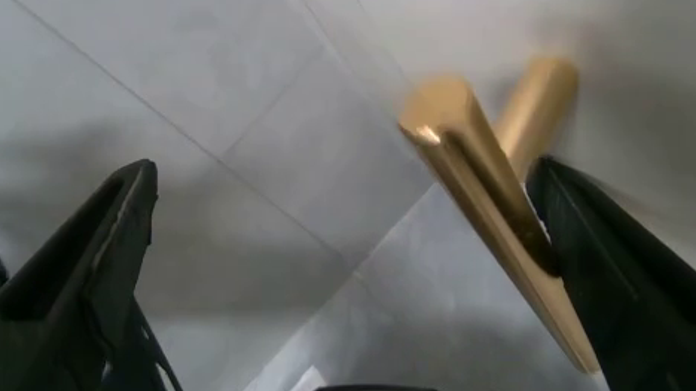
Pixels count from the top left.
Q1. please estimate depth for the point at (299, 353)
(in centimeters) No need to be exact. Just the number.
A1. 89

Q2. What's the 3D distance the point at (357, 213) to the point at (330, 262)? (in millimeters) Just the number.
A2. 100

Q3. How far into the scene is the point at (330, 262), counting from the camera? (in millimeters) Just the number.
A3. 857

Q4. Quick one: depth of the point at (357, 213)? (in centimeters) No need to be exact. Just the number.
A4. 84

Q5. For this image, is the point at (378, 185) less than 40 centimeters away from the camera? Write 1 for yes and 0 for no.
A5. 0

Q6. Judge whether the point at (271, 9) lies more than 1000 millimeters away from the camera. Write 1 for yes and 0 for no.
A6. 0

